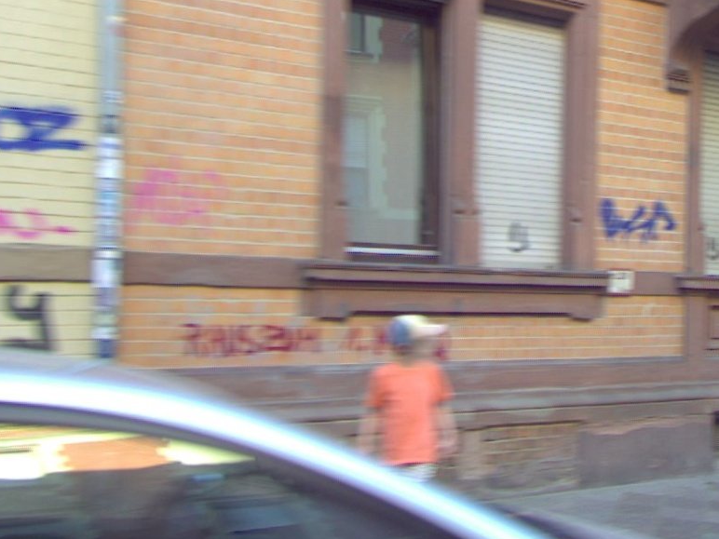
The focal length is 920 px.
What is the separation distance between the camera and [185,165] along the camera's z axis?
568 centimetres

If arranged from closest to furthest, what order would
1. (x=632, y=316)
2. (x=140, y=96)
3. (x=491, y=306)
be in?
(x=140, y=96), (x=491, y=306), (x=632, y=316)

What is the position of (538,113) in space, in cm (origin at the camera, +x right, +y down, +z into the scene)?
(136, -114, 683)

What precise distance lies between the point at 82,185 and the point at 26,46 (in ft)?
2.52

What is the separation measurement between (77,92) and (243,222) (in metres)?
1.15

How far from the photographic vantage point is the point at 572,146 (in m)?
6.74

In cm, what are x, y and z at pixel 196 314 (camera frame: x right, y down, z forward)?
(-95, 26, 569)

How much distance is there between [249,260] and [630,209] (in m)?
3.03

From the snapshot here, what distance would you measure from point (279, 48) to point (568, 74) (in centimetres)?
224

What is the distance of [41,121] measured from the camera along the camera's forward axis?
5.38 m

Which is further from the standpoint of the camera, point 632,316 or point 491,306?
point 632,316

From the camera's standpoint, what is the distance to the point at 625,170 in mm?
6927

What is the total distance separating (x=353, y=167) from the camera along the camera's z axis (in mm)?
6825

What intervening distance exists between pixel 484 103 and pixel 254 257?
2.08 m

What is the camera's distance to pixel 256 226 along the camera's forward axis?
5.83 meters

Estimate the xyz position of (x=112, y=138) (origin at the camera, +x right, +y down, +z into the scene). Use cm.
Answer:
(-137, -71, 547)

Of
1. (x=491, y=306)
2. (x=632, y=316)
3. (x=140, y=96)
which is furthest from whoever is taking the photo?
(x=632, y=316)

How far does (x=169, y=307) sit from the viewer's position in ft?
18.5

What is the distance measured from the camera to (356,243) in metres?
6.32

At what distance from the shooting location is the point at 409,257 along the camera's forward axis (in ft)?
20.3

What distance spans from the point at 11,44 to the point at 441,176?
2761 mm

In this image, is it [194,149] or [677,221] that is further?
[677,221]

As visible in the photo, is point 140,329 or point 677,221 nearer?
point 140,329
